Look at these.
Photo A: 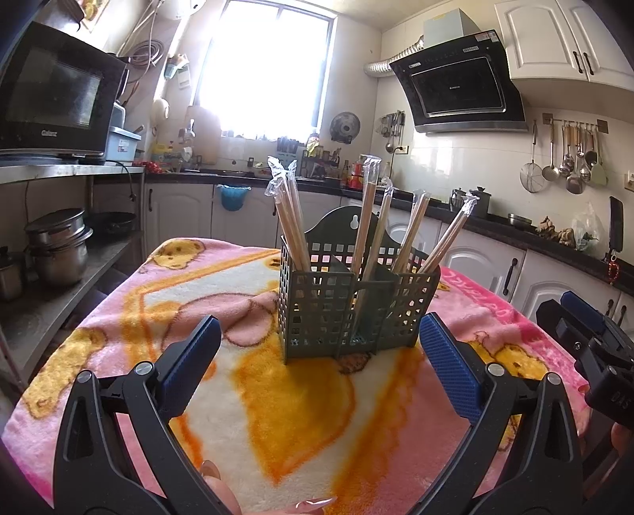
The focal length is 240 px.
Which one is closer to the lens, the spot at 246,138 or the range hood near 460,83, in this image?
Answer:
That's the range hood near 460,83.
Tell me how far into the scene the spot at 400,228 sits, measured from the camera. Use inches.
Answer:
About 44.7 inches from the camera.
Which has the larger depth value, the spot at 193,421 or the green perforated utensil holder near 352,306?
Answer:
The farther one is the green perforated utensil holder near 352,306.
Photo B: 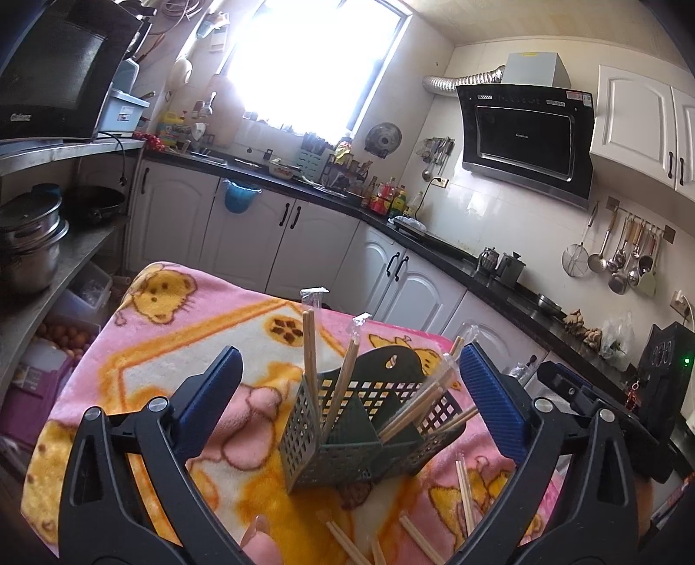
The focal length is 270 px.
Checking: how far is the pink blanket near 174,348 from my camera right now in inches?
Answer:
Close to 12.5 inches.
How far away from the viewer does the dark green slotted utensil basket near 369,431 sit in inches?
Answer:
Its depth is about 8.5 inches.
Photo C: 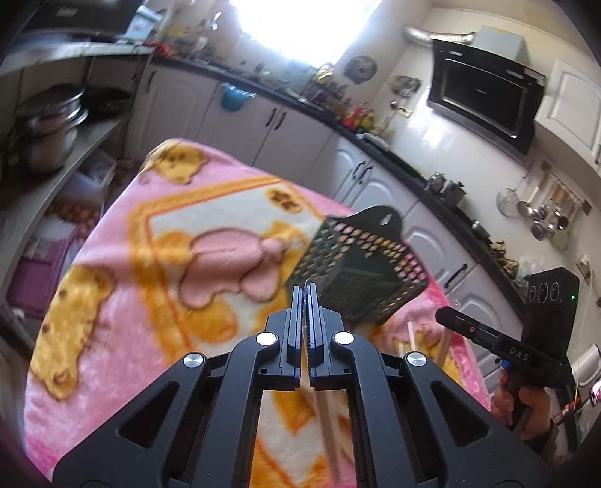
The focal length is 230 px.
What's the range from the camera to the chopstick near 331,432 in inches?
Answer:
The camera is 7.0 inches from the chopstick near 331,432.
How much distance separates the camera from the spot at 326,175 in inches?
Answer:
The camera is 58.4 inches from the spot at 326,175.
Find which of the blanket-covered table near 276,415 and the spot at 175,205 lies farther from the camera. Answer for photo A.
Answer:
Farther: the spot at 175,205
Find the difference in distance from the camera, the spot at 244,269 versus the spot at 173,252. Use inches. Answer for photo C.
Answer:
The gap is 1.8 inches.
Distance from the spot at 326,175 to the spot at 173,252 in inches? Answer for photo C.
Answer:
Straight line: 53.0 inches.
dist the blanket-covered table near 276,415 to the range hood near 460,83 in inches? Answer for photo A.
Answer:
Around 65.6 inches, point to point.
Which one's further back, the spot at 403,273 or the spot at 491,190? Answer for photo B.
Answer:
The spot at 491,190, I'd say.
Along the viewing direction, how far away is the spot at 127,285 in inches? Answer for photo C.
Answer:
It's 7.7 inches away.
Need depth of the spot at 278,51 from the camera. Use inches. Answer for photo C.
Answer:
The camera is 53.9 inches from the spot at 278,51.
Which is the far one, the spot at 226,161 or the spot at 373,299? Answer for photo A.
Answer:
The spot at 226,161 sits farther back.
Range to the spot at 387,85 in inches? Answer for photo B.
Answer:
Approximately 68.1 inches.
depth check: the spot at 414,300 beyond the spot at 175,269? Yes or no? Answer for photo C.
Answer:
Yes.
